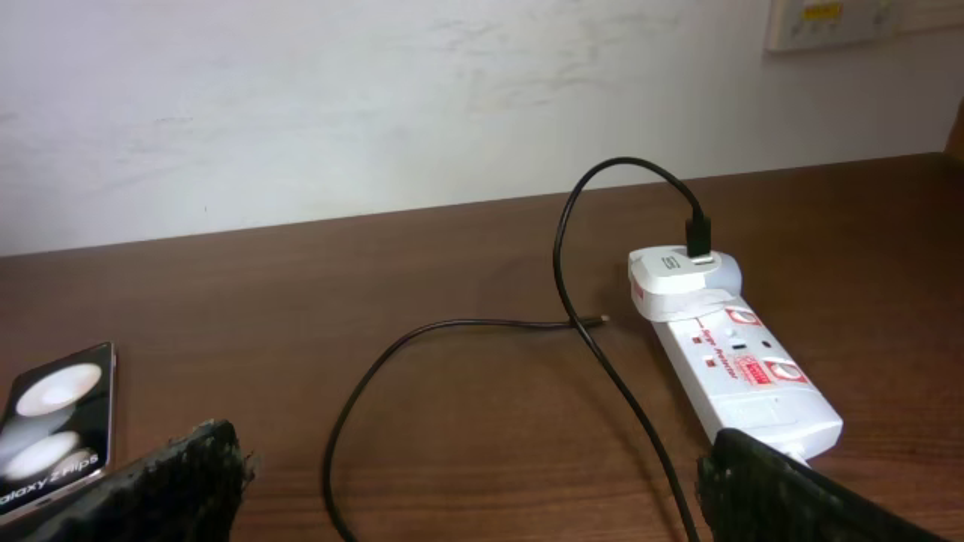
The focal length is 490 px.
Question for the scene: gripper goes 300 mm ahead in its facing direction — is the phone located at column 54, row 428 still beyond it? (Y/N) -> N
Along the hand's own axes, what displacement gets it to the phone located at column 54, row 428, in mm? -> 303 mm left, 176 mm down, 194 mm forward
